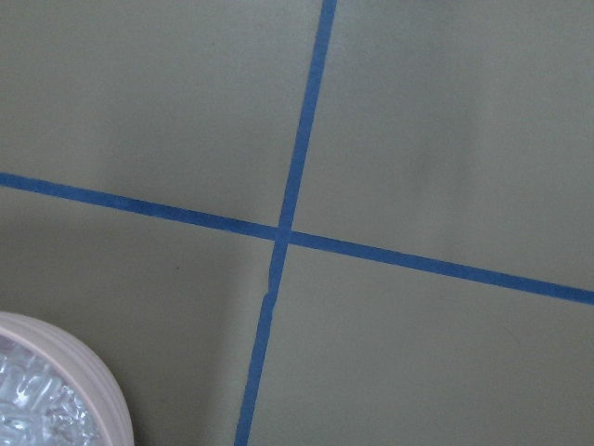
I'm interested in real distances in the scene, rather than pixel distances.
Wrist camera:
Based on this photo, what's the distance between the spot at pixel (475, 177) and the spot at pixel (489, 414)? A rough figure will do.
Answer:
18 cm
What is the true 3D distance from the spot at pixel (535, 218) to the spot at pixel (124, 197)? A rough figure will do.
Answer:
30 cm
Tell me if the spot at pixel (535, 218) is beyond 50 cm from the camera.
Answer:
no
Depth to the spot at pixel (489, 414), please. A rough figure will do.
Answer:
32 cm
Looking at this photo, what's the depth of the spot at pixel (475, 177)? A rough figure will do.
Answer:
32 cm
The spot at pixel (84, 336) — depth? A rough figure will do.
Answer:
32 cm
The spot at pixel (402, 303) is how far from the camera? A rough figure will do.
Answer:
32 cm
